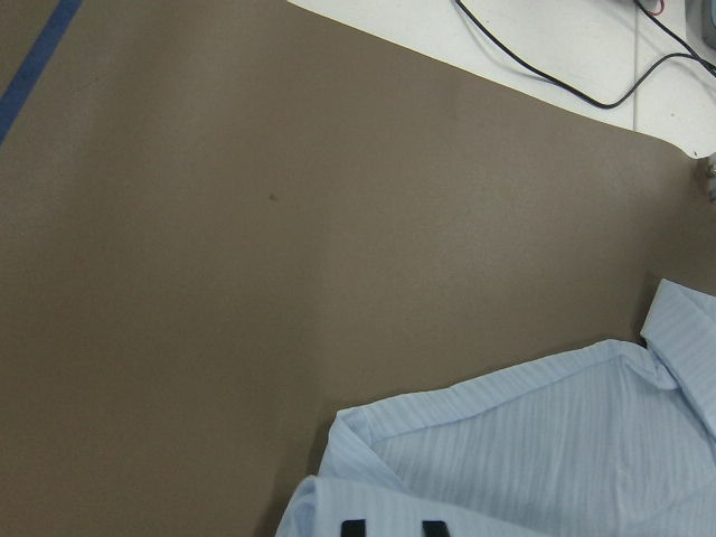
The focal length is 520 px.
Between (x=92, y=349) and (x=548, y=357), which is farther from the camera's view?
(x=548, y=357)

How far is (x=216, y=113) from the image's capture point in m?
0.252

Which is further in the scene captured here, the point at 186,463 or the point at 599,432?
the point at 599,432

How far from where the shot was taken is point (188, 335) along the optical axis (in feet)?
0.709

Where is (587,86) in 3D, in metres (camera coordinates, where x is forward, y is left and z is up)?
(0.477, -0.210, 0.170)

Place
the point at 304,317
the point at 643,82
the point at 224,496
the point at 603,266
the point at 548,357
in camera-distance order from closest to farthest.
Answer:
the point at 224,496 → the point at 304,317 → the point at 548,357 → the point at 603,266 → the point at 643,82

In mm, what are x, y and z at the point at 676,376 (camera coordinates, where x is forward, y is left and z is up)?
(265, -162, -54)

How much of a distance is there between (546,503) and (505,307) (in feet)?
0.298

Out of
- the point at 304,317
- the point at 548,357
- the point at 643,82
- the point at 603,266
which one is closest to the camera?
the point at 304,317

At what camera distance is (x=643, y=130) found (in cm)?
47.6

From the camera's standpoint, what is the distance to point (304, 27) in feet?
0.930

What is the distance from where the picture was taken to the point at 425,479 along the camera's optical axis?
222 millimetres

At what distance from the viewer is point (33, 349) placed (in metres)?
0.199

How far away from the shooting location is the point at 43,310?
0.204 metres

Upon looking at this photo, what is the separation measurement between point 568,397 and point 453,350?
62mm

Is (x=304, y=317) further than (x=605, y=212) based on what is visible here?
No

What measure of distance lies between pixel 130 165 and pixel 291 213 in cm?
7.4

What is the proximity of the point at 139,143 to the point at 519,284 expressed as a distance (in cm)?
19.5

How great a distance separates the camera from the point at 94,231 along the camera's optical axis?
21.9cm

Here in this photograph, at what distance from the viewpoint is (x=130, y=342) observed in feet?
0.686

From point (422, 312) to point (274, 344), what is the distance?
0.233 ft

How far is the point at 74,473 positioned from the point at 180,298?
0.075 meters

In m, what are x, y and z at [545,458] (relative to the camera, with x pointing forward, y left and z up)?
(0.238, -0.085, -0.085)
